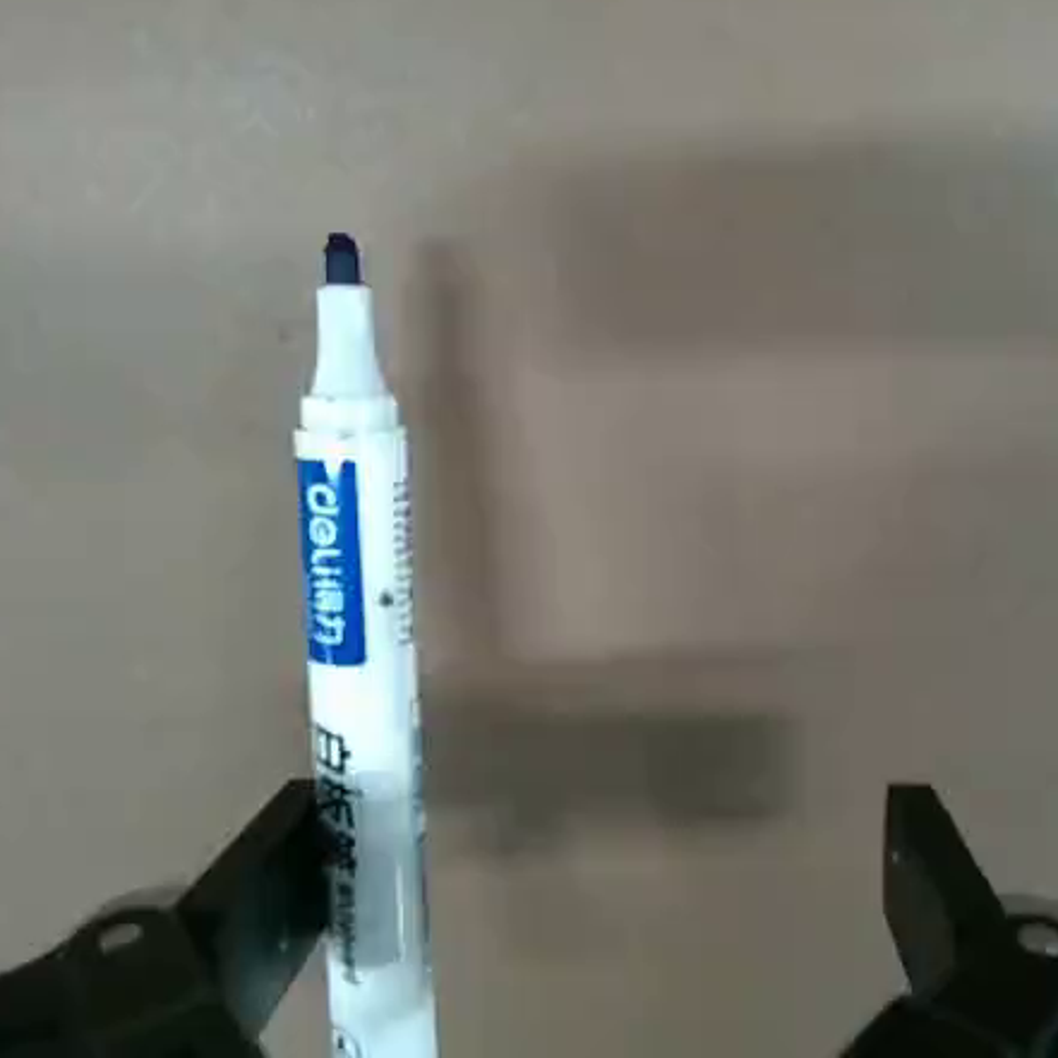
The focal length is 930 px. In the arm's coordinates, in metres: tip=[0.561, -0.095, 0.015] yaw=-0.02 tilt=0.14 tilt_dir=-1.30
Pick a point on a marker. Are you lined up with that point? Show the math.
Marker: at (358, 699)
Where the gripper would land: (619, 748)
Offset right in the image ≈ -0.033 m
Offset up in the image ≈ 0.032 m
Image right, in the arm's axes = (cos(yaw), sin(yaw)) = (cos(-0.02), sin(-0.02)) = (1.000, -0.020)
Image up, in the arm's axes = (-sin(yaw), cos(yaw)) = (0.020, 1.000)
Move = offset right × image right + offset up × image up = -0.033 × (1.000, -0.020) + 0.032 × (0.020, 1.000) = (-0.032, 0.033) m
Goal = tip + move = (0.561, -0.095) + (-0.032, 0.033) = (0.529, -0.062) m
Distance to move = √((-0.032)² + 0.033²) = 0.046 m
Lined up (within 0.02 m)? 0.046 ≥ 0.02, so no
